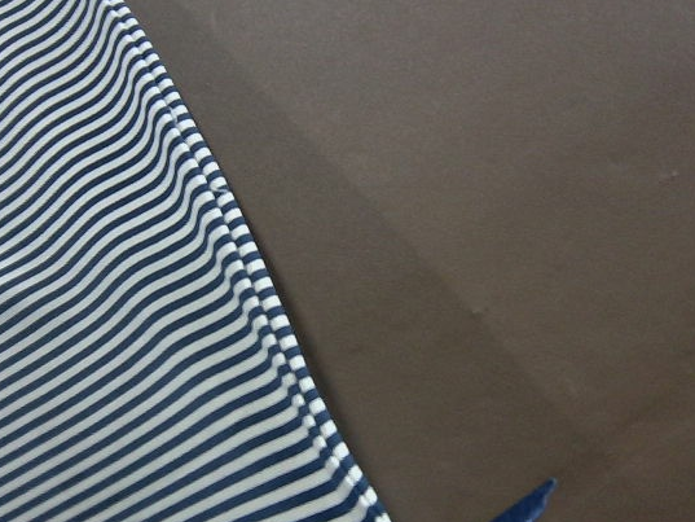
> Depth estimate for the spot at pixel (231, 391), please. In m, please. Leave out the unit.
0.204
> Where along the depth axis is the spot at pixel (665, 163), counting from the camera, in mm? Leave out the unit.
195
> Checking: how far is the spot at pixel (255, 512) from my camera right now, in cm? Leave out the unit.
19.6
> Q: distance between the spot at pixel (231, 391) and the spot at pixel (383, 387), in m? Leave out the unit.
0.052
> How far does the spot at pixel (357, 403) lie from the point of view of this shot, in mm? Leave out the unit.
204
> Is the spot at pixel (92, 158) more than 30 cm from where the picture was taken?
no
